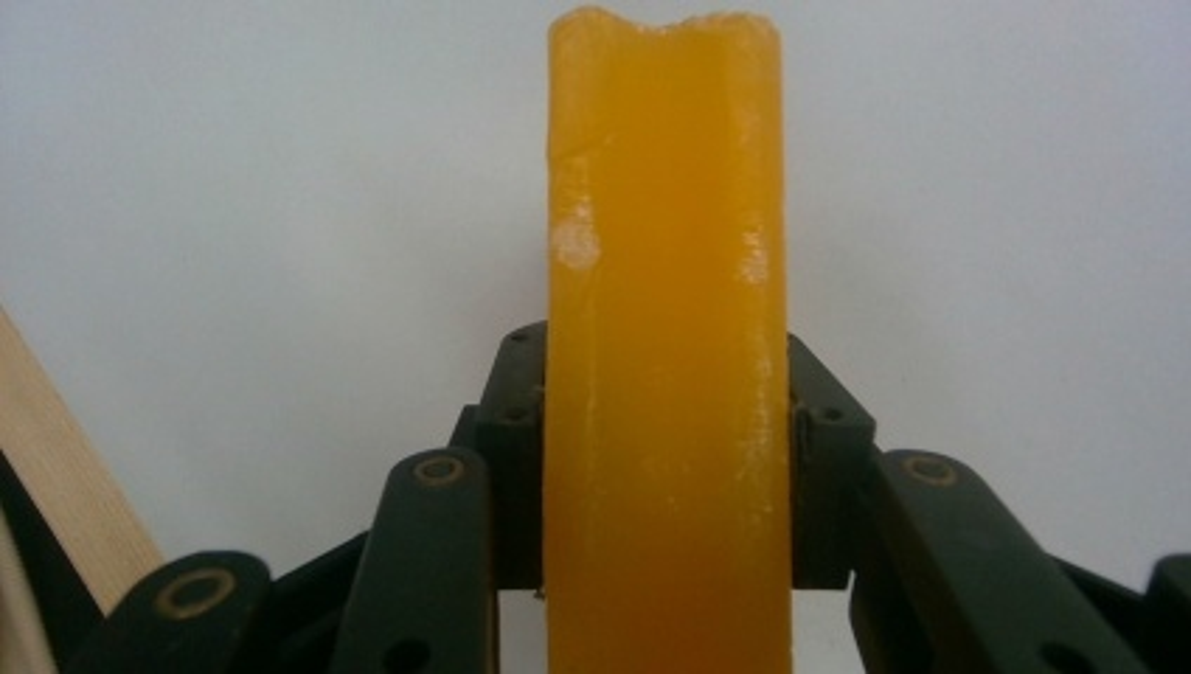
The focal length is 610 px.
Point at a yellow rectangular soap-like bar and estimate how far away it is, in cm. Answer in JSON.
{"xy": [667, 402], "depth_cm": 7.3}
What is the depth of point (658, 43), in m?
0.076
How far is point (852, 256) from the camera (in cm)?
17.4
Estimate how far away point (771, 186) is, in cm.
7.5
